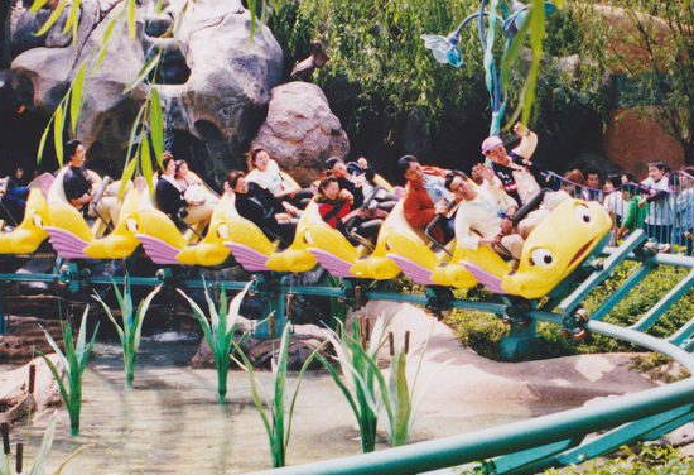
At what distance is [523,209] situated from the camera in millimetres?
8162

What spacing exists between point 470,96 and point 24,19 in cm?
666

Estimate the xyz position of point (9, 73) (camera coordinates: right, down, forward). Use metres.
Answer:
(-4.30, -2.08, 13.99)

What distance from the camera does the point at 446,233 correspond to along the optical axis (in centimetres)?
881

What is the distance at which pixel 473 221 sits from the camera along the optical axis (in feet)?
27.4

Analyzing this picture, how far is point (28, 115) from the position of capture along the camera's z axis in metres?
15.0

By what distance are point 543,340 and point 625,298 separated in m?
0.77

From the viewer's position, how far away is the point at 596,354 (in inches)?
350

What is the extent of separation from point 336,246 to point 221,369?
6.76ft

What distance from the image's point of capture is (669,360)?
27.2ft

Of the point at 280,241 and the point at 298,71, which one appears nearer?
the point at 280,241

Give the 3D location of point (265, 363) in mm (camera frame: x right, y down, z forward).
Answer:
(-717, 1105, 9679)

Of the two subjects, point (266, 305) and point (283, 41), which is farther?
point (283, 41)

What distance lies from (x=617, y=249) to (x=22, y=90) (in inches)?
340

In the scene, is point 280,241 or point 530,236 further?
point 280,241

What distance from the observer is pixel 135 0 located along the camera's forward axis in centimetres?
208

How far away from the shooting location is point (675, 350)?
586 cm

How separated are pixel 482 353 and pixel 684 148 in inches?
379

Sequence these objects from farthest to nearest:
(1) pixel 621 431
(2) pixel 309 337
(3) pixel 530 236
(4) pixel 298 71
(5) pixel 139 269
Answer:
(4) pixel 298 71, (5) pixel 139 269, (2) pixel 309 337, (3) pixel 530 236, (1) pixel 621 431

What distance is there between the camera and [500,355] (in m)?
9.56

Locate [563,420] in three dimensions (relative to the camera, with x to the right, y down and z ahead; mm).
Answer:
(519, 438, 2654)

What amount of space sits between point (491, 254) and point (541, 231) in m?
0.49

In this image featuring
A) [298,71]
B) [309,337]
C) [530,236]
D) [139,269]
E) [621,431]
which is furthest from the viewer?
[298,71]
